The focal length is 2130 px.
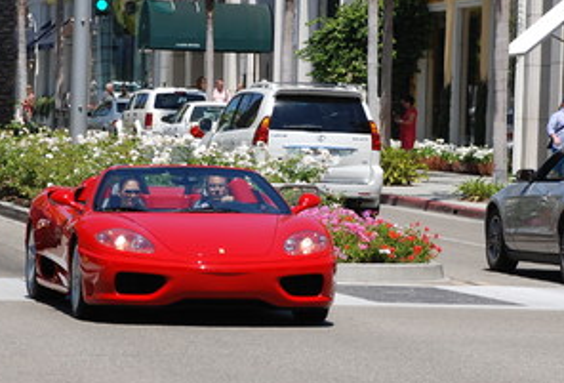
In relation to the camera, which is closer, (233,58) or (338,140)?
(338,140)

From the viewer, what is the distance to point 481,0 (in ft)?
182

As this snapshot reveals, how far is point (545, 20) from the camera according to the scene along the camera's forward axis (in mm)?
48706

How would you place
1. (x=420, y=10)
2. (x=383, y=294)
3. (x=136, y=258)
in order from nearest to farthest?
(x=136, y=258) < (x=383, y=294) < (x=420, y=10)

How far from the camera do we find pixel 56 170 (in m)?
29.5

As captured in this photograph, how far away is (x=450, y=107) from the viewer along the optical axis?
188 feet

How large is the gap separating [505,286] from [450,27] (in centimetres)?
3698

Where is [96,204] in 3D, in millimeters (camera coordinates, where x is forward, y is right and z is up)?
(17008, -1486, -106)

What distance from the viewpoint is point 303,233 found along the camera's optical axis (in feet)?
54.3

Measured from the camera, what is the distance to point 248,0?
7676 cm

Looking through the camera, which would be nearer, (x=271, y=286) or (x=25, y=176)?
(x=271, y=286)

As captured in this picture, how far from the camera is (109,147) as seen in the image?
30.8 metres

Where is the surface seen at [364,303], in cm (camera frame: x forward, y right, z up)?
(1915, 74, -101)

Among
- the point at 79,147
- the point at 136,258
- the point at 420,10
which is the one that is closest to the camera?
the point at 136,258

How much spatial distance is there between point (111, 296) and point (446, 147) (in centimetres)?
3735

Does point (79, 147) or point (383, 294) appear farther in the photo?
point (79, 147)

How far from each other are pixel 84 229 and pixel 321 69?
43.6 metres

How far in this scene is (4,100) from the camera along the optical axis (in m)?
37.5

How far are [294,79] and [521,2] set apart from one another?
8.91 metres

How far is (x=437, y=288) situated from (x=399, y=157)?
2370 centimetres

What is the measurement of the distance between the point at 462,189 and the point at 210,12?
24734 mm

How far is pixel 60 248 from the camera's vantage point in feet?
57.0

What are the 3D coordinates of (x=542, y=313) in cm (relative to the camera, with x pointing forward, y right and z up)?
(1865, 227, -106)
